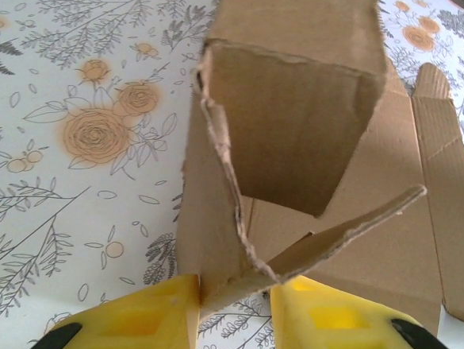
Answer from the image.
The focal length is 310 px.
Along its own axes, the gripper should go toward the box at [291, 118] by 12 mm to the right and 52 mm up.
